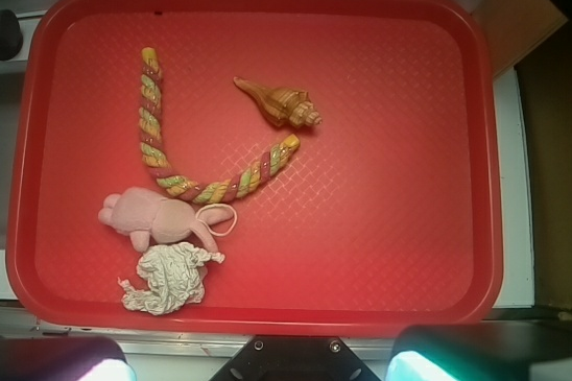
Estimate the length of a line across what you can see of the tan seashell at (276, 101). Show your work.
Real span ~ 3.1 cm
Edge pixels: (272, 124), (279, 87)
Span in the image = sqrt((279 - 272)**2 + (124 - 87)**2) = 38 px
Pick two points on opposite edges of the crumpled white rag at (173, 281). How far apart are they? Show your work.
Real span ~ 5.0 cm
Edge pixels: (165, 244), (179, 307)
Span in the image = sqrt((179 - 165)**2 + (307 - 244)**2) = 65 px
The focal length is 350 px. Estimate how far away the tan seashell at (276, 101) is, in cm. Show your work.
Distance = focal length * real span / span in the image = 350 * 3.1 / 38 = 28.6 cm
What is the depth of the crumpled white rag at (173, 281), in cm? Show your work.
Distance = focal length * real span / span in the image = 350 * 5.0 / 65 = 26.9 cm
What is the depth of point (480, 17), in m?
0.293
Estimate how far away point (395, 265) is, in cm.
28.7
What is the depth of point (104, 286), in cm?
29.3
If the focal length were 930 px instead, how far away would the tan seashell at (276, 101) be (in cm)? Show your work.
Distance = focal length * real span / span in the image = 930 * 3.1 / 38 = 75.9 cm
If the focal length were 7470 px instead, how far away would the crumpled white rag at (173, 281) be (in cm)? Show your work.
Distance = focal length * real span / span in the image = 7470 * 5.0 / 65 = 574.6 cm
